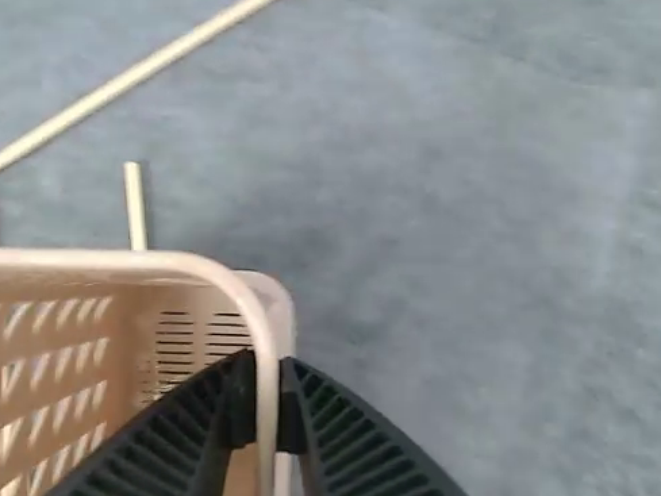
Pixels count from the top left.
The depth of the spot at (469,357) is 0.300 m.
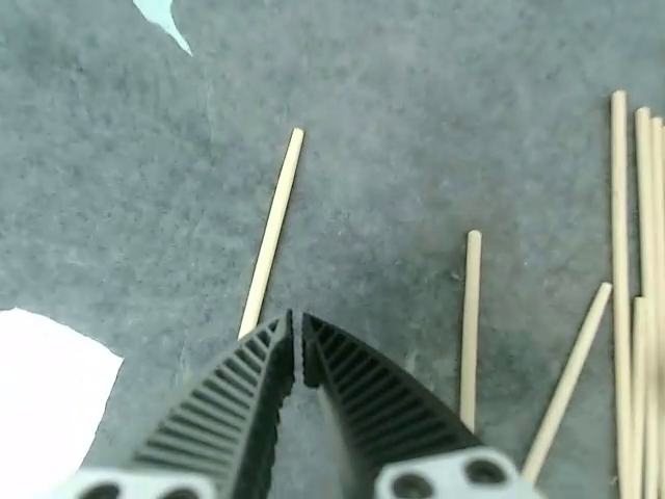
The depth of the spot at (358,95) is 0.197 m.
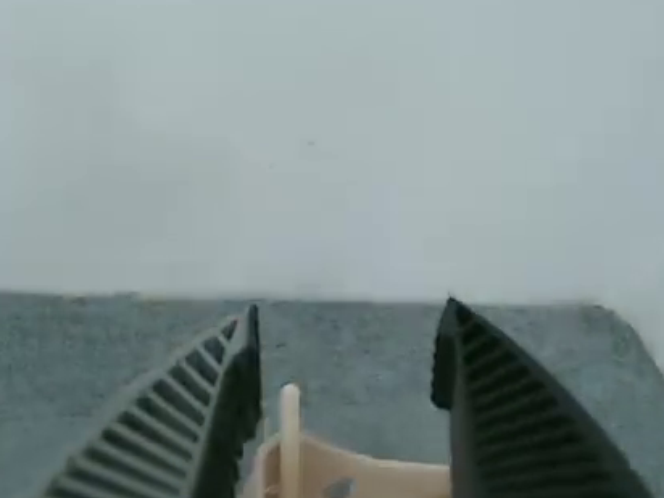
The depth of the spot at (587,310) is 0.719 m.
